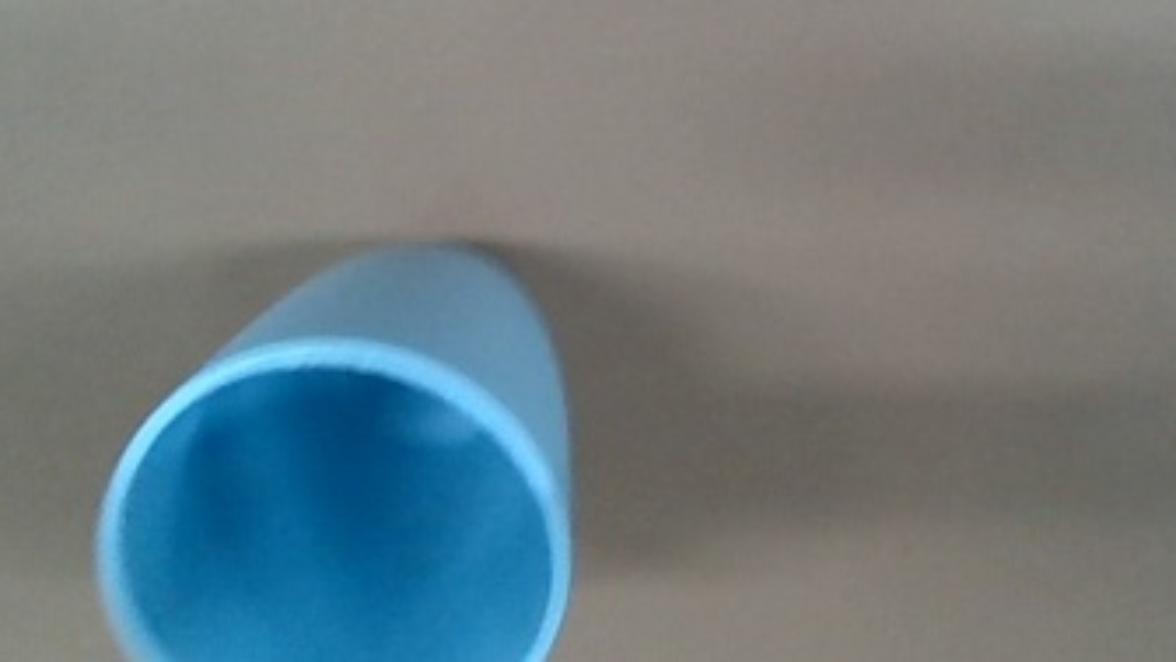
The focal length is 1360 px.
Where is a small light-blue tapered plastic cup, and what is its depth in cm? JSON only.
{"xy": [334, 541], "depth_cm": 29.5}
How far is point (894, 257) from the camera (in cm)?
31.8
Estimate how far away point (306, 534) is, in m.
0.293
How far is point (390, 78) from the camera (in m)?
0.305
